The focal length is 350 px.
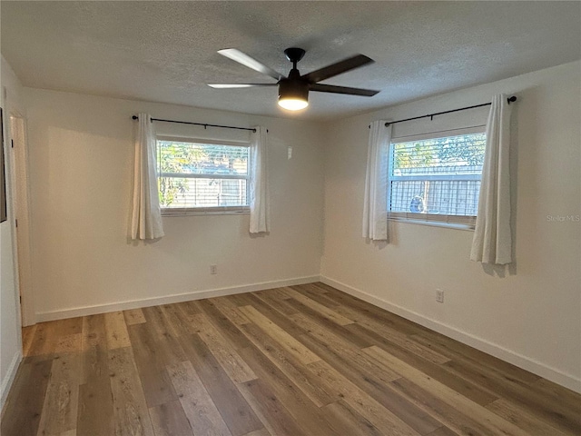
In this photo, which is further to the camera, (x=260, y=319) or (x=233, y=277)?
(x=233, y=277)

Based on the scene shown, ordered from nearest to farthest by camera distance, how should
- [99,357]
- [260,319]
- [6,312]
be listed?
[6,312]
[99,357]
[260,319]

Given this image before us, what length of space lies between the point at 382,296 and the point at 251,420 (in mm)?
2471

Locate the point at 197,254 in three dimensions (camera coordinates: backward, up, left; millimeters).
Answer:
(-4340, -453, 1147)

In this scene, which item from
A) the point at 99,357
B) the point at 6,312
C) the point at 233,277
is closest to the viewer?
the point at 6,312

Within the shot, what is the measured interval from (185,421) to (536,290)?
2.72m

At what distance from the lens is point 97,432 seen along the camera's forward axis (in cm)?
201

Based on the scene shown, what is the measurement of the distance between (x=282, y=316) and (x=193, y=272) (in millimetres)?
1278

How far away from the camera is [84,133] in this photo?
3.65 metres

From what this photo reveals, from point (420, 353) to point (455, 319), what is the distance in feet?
1.97

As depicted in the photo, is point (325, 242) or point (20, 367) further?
point (325, 242)

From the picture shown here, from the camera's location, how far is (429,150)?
359 cm

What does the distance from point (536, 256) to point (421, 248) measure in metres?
1.10

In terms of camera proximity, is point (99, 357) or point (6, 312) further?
point (99, 357)

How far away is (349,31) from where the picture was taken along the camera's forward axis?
2047mm

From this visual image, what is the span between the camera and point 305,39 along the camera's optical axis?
7.04 ft

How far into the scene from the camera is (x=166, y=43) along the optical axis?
2.24 metres

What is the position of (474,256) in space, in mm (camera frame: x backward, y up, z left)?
(-3021, -331, -1578)

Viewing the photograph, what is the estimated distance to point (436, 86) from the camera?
3.16 metres

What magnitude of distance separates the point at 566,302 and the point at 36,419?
11.9ft

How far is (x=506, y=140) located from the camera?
2.81m

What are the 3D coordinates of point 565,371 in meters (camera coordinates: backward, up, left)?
(-2.60, -1.13, -2.02)

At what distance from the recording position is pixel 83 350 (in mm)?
2996
